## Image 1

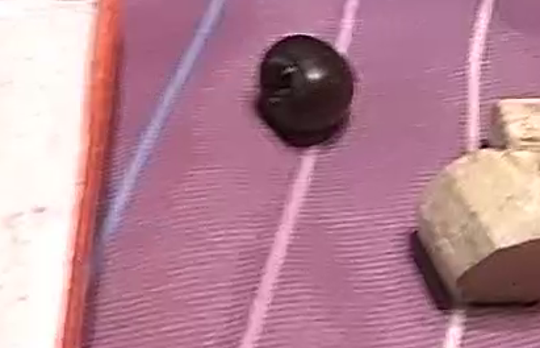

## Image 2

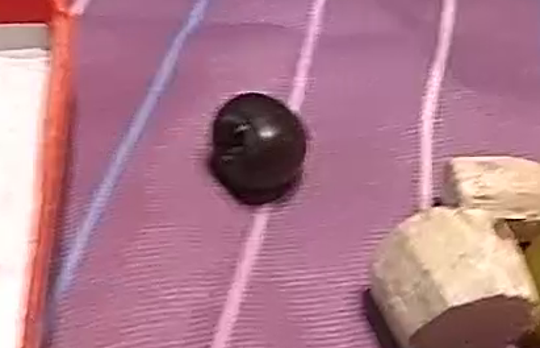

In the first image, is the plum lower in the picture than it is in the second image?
no
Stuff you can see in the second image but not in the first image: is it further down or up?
up
